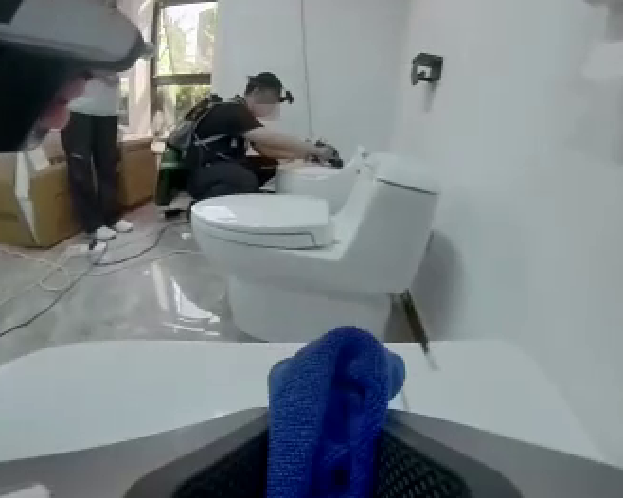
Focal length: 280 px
Please tell me the depth of pixel (305, 122) as seen from the camera. Use cm. Number only.
242.6
Report the depth difference of pixel (152, 80) with respect to pixel (502, 84). Use cm. Number only.
208.5
Camera distance of pixel (534, 125)? Use cm. Number only.
51.4
Can you tell me which is farther away, pixel (250, 275) or pixel (207, 451)?
pixel (250, 275)
Please estimate how far pixel (152, 80) lies from pixel (207, 451). Use cm. Number only.
370.4
If I'm looking through this camera, how far away is pixel (199, 436)? Use cm. Number only.
7.1
What's the length of the vector from pixel (199, 436) to pixel (305, 122)? Use cm. Number only.
262.9
